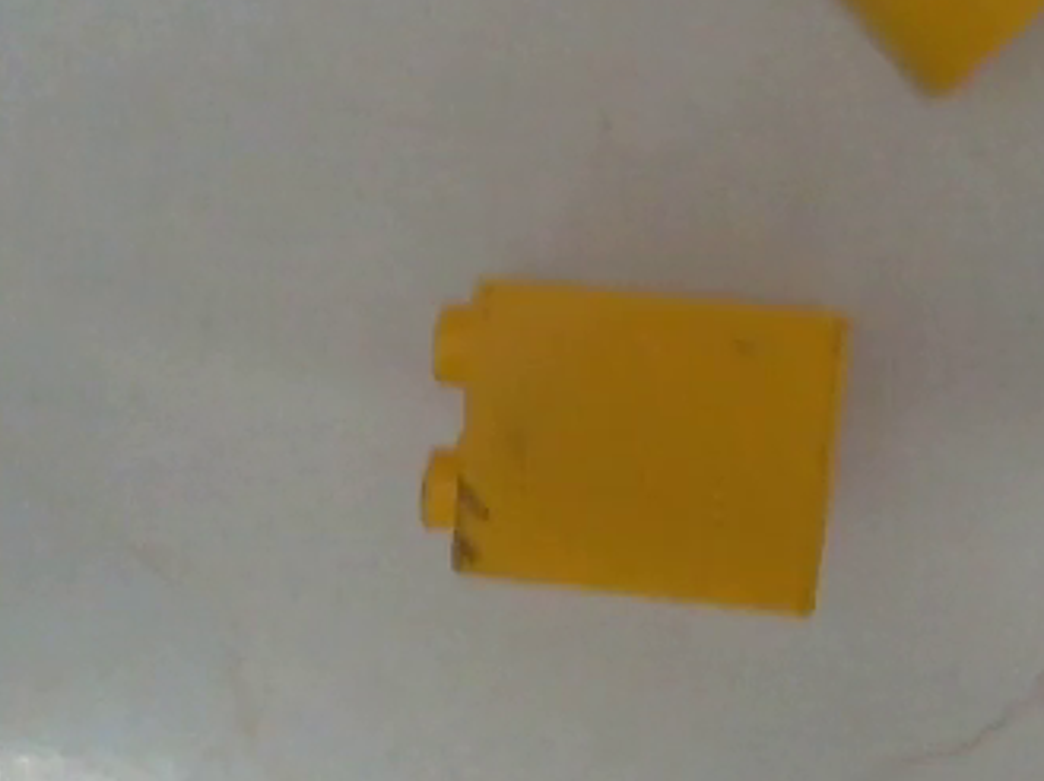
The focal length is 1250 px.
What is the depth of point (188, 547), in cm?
16.8
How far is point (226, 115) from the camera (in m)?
0.159
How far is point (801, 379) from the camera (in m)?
0.125
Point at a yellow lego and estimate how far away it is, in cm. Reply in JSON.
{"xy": [645, 439], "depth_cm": 12.7}
